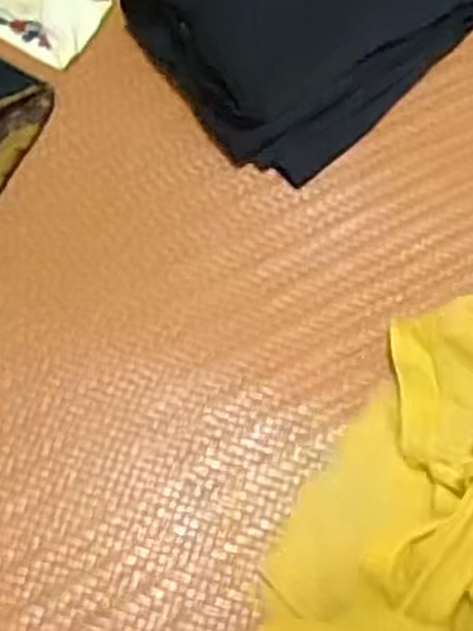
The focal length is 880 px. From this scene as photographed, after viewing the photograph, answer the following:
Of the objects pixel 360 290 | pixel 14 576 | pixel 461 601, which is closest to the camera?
pixel 461 601

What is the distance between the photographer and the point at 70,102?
65.8cm

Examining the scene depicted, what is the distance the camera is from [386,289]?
2.023ft

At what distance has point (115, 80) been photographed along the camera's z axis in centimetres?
66.3

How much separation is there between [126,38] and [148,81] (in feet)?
0.129

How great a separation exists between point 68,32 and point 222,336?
0.269m

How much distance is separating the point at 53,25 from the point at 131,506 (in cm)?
36.6

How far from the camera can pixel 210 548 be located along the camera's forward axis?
0.555m

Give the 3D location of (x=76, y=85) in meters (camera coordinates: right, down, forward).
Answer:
(-0.122, -0.175, 0.662)

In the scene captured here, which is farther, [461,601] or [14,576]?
[14,576]

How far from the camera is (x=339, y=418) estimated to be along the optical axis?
1.907 ft

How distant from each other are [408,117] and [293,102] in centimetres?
9.4

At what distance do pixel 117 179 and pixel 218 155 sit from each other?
0.076m

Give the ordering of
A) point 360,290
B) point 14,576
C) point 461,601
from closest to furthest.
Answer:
point 461,601 < point 14,576 < point 360,290

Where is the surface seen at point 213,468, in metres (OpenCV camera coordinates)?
(-0.014, 0.097, 0.571)

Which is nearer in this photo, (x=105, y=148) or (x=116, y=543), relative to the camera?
(x=116, y=543)

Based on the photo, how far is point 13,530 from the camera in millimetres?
562

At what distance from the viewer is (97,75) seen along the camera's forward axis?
0.664 meters

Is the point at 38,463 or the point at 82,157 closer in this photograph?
the point at 38,463

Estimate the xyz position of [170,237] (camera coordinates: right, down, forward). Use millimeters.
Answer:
(-46, -56, 626)

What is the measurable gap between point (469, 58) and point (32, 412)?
417 millimetres

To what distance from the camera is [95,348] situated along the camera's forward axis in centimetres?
59.7

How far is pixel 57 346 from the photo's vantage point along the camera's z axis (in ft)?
1.962
